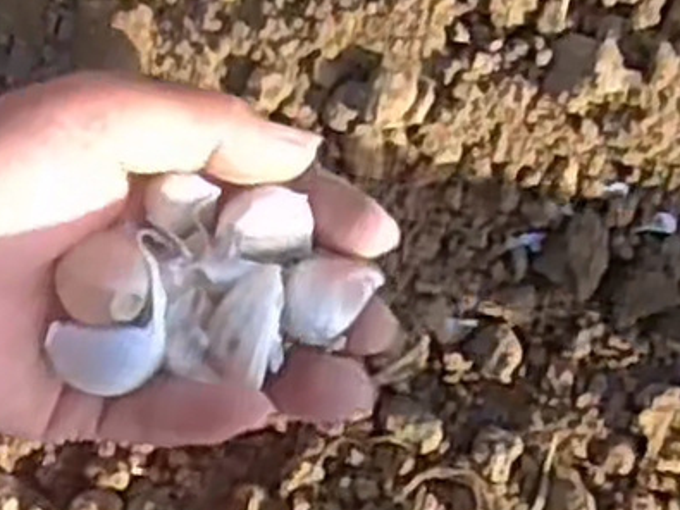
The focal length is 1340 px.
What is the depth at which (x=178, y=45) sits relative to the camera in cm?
37.7

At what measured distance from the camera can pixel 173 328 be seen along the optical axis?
1.046ft

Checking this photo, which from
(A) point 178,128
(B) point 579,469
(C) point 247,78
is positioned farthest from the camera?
(B) point 579,469

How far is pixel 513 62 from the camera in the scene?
38.0 centimetres

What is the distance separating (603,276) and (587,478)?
6.4cm

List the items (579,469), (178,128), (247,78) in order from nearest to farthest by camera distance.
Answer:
1. (178,128)
2. (247,78)
3. (579,469)

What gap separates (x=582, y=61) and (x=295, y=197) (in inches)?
3.88

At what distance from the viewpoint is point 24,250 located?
30.1cm

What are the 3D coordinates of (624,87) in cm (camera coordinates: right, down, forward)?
(8.0, -4.7, 37.8)

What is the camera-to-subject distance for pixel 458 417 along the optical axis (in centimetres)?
43.0

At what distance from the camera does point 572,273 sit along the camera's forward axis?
0.402 m

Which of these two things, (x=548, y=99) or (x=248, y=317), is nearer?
(x=248, y=317)

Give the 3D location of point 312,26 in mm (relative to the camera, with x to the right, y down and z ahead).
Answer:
(-8, -64, 376)

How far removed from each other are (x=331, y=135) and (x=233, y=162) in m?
0.073

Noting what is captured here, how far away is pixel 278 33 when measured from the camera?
0.376 meters

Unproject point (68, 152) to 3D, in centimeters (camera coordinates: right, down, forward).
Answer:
(-6.0, -2.3, 29.7)

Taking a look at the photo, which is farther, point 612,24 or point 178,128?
point 612,24

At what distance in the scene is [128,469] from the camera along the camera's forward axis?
0.425 m

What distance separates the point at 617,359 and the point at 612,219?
4.8 centimetres

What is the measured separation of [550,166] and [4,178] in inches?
6.70

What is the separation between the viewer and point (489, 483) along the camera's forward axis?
16.41 inches

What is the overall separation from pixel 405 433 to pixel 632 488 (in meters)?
0.074

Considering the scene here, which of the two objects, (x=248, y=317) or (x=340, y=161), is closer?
(x=248, y=317)
